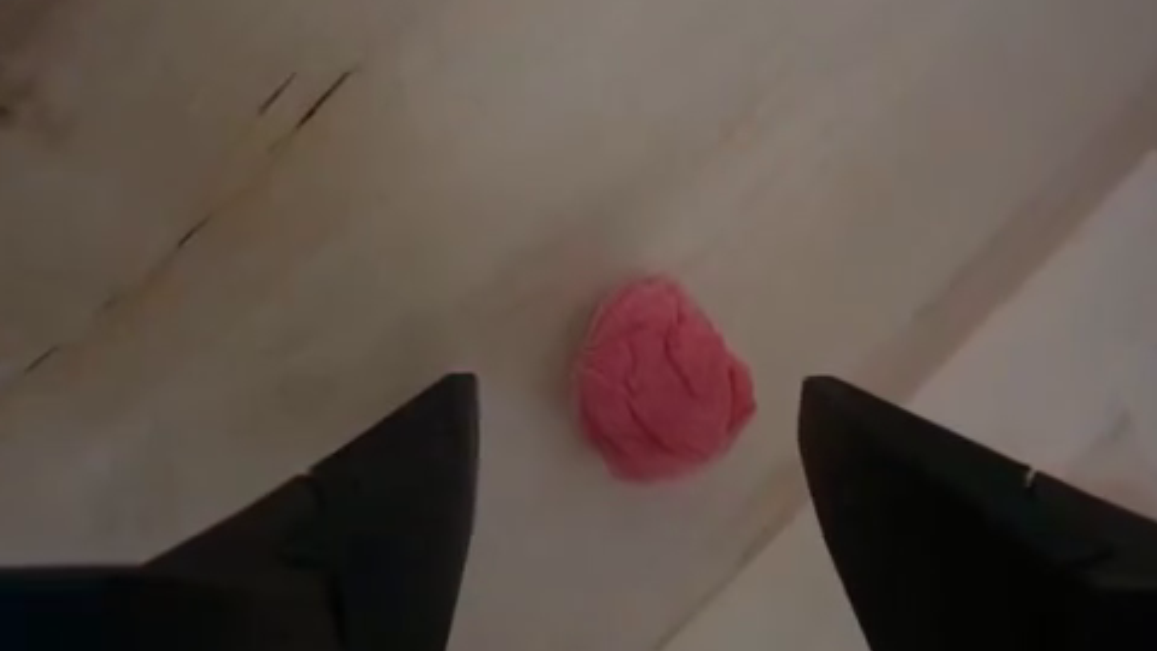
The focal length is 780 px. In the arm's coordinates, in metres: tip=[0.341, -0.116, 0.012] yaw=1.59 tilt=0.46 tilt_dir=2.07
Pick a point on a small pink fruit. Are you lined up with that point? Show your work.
Small pink fruit: at (664, 377)
Where the gripper would land: (601, 394)
Error right in the image: about 0.009 m
Error up in the image: about 0.003 m
Image right, in the arm's axes = (cos(yaw), sin(yaw)) = (cos(1.59), sin(1.59)) = (-0.019, 1.000)
Image up, in the arm's axes = (-sin(yaw), cos(yaw)) = (-1.000, -0.019)
Move = error right * image right + error up * image up = 0.009 * (-0.019, 1.000) + 0.003 * (-1.000, -0.019) = (-0.003, 0.009) m
New position = tip + move = (0.341, -0.116) + (-0.003, 0.009) = (0.338, -0.107) m
Length of the move = sqrt((-0.003)^2 + 0.009^2) = 0.009 m
Lined up (within 0.02 m)? 0.009 < 0.02, so yes
